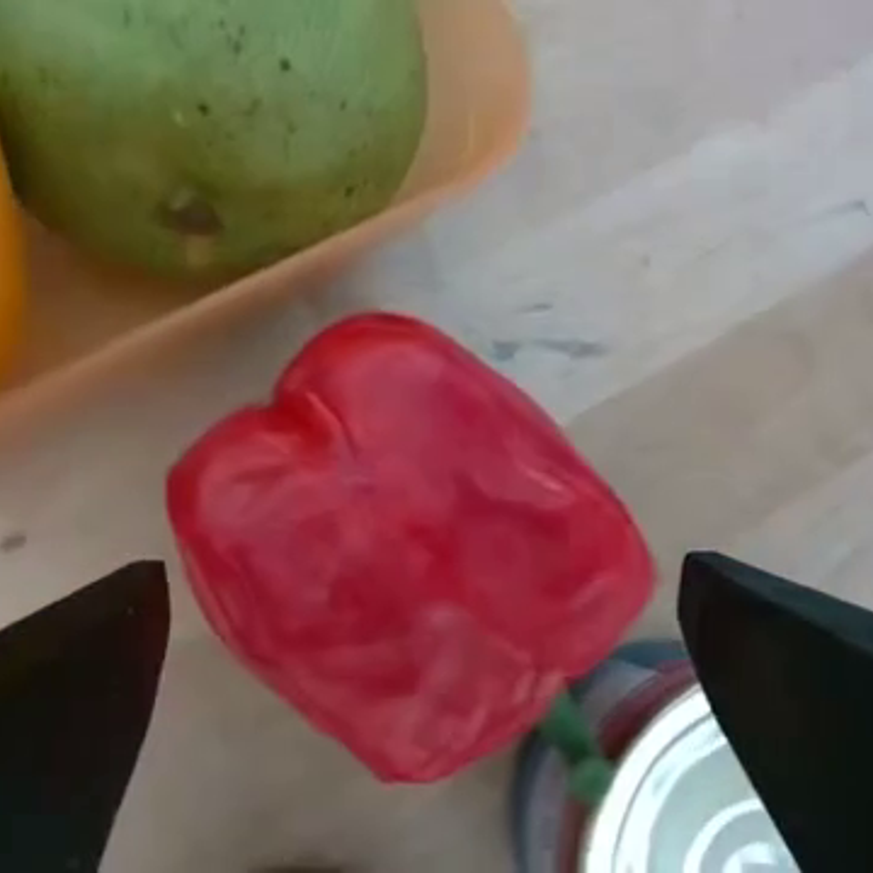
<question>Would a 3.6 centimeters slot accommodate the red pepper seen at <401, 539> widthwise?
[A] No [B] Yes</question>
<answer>A</answer>
